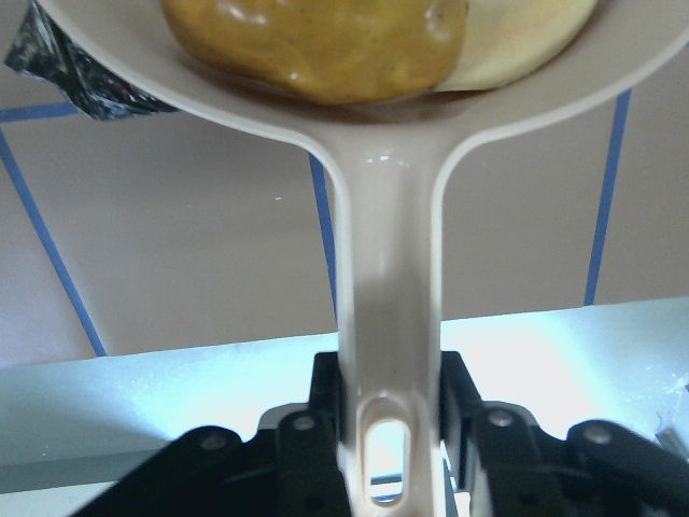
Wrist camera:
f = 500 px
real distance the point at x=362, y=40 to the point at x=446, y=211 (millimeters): 295
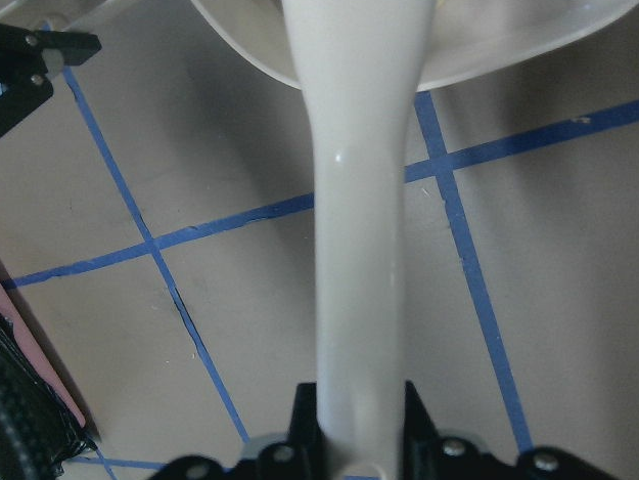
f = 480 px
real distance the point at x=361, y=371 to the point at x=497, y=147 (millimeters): 171
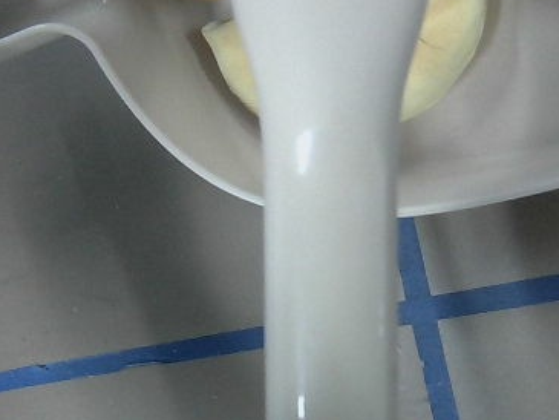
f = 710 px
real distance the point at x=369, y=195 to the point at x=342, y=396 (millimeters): 35
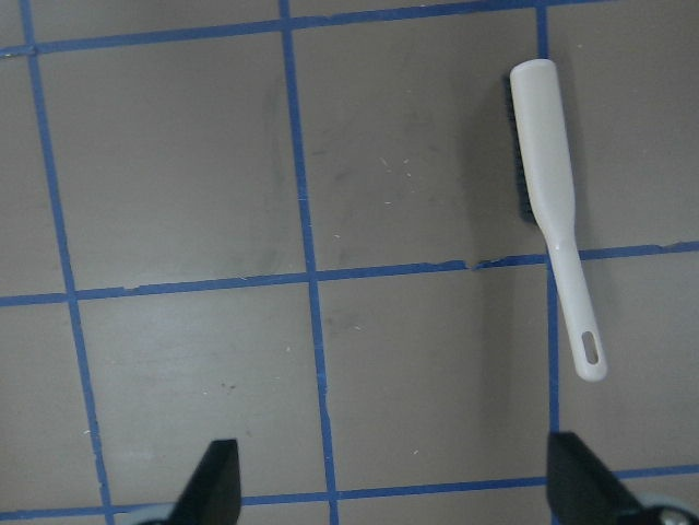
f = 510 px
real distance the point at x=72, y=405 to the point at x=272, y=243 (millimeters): 273
